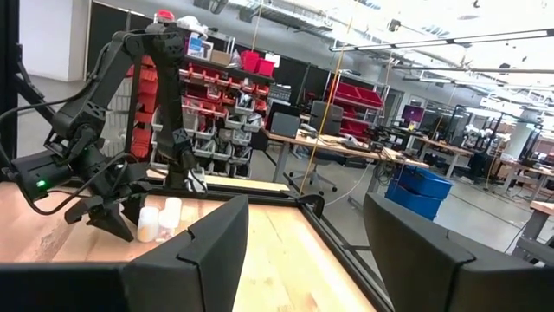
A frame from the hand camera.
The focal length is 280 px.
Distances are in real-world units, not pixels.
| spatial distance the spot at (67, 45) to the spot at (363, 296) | 18.0 feet |
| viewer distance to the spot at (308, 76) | 17.7 feet |
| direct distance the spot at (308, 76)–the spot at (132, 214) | 17.0 feet |
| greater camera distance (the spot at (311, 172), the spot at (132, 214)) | The spot at (311, 172) |
